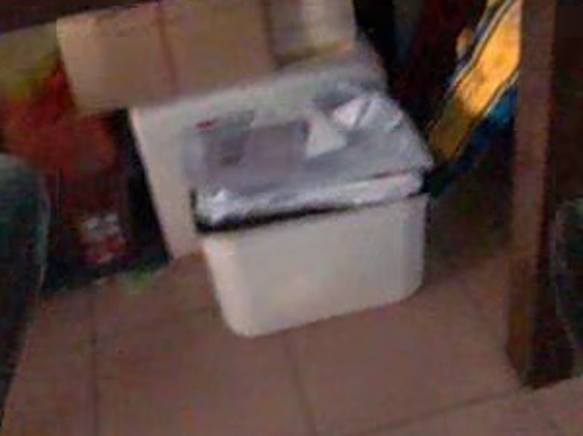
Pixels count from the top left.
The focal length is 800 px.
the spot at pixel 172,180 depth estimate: 119.5 centimetres
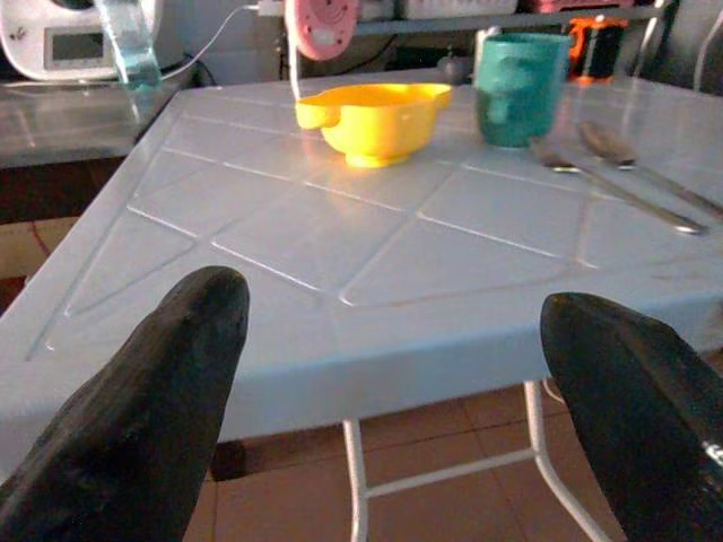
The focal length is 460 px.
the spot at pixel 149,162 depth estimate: 45.5 centimetres
